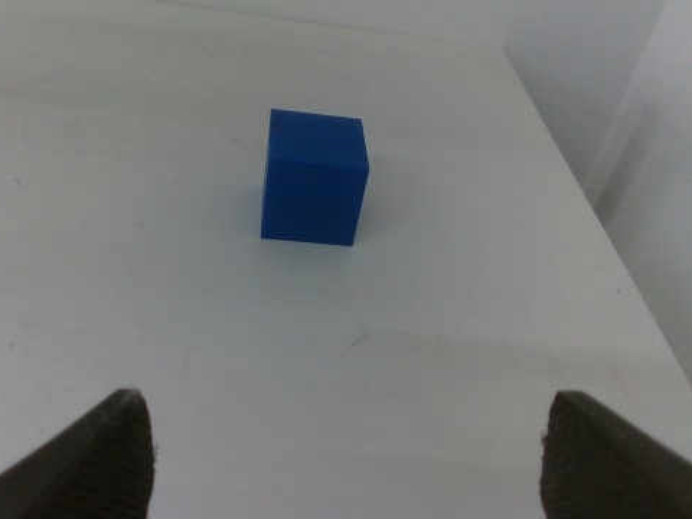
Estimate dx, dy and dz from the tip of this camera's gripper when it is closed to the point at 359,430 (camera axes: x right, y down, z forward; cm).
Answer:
(0.4, 3.8, 14.6)

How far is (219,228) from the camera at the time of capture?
34.3cm

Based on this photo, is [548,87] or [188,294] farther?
[548,87]

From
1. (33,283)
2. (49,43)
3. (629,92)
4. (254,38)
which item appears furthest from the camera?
(629,92)

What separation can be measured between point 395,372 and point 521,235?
0.147 metres

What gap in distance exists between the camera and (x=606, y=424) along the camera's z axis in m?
0.104

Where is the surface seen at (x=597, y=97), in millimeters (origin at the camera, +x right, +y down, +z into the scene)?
(255, -165, 678)

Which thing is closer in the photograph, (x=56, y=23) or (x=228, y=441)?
(x=228, y=441)

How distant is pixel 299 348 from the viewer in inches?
11.47

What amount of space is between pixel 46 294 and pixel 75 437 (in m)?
0.213

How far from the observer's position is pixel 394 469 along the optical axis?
25.5cm

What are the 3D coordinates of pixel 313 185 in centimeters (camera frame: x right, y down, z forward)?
(-1.7, -3.8, 33.6)

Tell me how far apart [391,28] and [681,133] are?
0.893 ft

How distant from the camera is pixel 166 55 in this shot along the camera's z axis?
48.8cm

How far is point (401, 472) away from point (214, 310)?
10.9 centimetres

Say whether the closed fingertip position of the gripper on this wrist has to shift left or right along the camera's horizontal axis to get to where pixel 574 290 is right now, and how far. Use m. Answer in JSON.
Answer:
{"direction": "right", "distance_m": 0.124}

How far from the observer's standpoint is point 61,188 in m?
0.342

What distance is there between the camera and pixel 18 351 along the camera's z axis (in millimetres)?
260

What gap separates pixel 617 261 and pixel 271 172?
0.214m

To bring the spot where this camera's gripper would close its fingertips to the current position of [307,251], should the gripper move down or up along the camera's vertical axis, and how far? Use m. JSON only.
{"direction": "up", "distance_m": 0.036}

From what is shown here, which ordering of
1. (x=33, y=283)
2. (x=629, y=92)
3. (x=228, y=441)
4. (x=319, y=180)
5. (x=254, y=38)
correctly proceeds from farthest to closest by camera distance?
(x=629, y=92)
(x=254, y=38)
(x=319, y=180)
(x=33, y=283)
(x=228, y=441)

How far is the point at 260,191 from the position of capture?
38.5 cm

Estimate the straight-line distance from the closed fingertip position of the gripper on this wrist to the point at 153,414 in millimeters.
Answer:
161

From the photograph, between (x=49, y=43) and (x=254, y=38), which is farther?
(x=254, y=38)

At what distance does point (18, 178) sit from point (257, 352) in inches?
6.66

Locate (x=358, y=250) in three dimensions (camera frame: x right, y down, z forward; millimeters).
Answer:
(7, -5, 354)

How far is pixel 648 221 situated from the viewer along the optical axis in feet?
2.027
